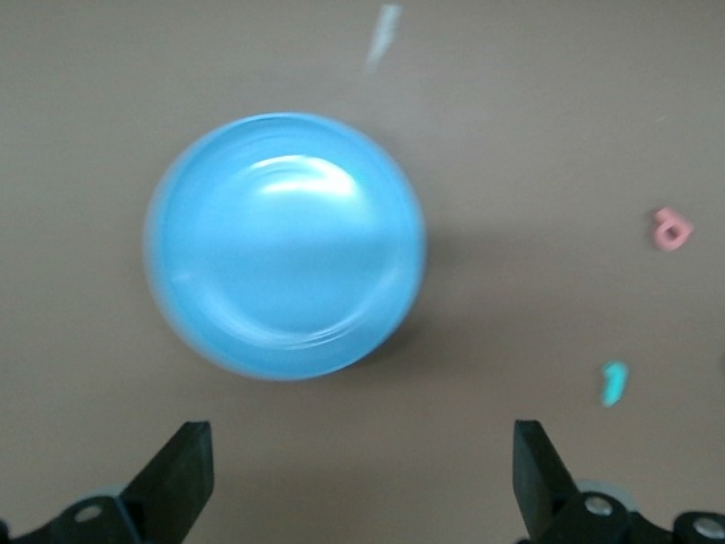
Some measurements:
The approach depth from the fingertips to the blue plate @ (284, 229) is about 0.235m.
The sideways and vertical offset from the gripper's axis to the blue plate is 0.076m left and 0.049m up.
